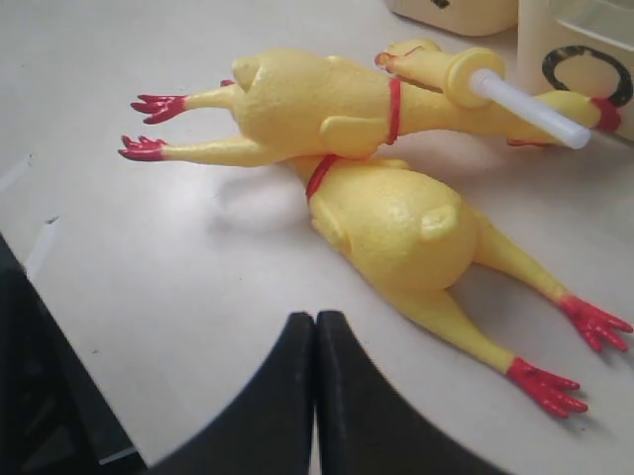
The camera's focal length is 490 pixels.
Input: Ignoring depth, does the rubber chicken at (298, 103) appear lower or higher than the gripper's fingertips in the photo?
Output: higher
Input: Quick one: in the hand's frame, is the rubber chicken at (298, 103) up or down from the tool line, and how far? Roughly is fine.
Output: up 1 inch
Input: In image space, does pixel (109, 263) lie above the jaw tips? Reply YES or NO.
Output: YES
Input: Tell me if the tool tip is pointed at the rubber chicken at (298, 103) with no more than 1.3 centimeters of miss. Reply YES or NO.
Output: NO
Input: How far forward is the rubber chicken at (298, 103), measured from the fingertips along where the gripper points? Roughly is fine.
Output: 9 inches
